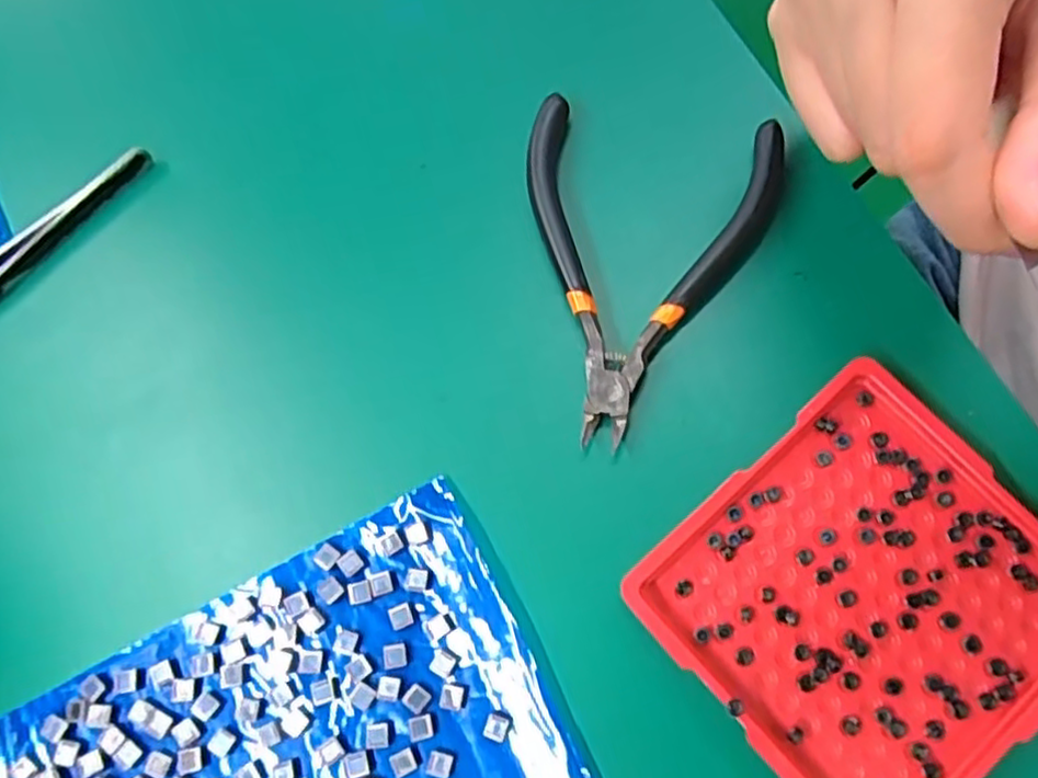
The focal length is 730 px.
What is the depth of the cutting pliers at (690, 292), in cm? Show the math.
Edges: (775, 121), (583, 445)
Physical size across the line of sight ≈ 11.9 cm
Size in the image = √((775 - 583)² + (445 - 121)²) = 377 px
Depth = focal length × physical size / size in the image = 730 × 11.9 / 377 = 23.0 cm
